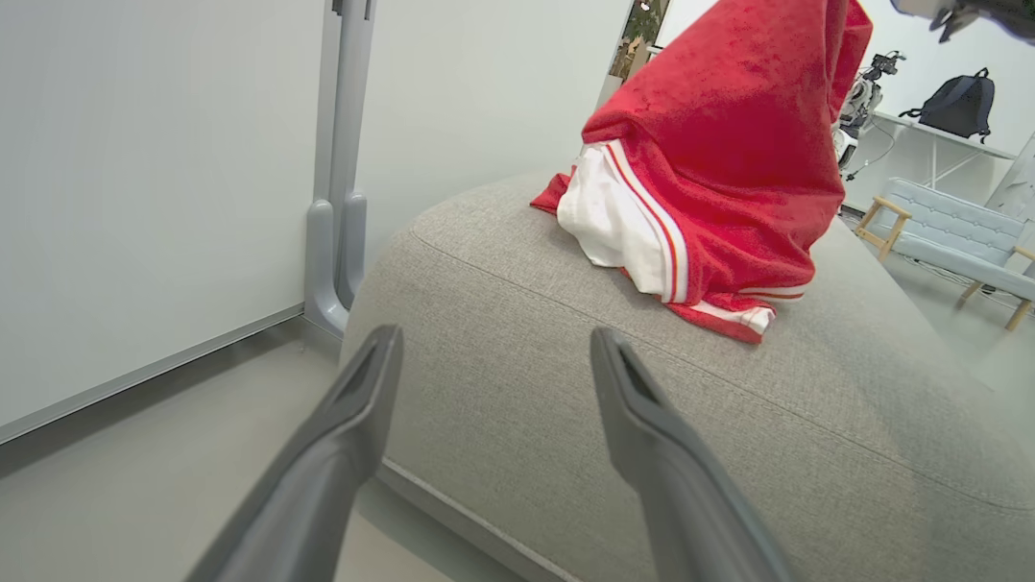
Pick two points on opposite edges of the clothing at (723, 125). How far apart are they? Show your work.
True size ≈ 18.2 cm
Edge pixels: (640, 70), (839, 204)
Apparent size = √((839 - 640)² + (204 - 70)²) = 240 px
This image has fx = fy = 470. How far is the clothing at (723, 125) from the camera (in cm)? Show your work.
Distance from the camera = focal length · true size / apparent size = 470 · 18.2 / 240 = 35.6 cm
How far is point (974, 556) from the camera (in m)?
0.265
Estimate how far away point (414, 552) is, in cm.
49.4
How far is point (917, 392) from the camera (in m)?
0.314
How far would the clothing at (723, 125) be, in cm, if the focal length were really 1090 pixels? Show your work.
Distance from the camera = focal length · true size / apparent size = 1090 · 18.2 / 240 = 82.7 cm
